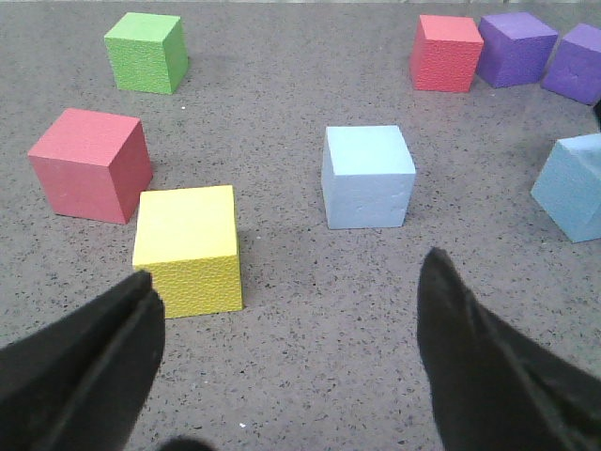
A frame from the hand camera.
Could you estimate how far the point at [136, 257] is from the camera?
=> 26.9 centimeters
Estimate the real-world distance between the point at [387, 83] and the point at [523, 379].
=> 49.7 centimeters
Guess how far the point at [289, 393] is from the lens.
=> 27.6 centimeters
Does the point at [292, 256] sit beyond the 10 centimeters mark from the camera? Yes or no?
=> yes
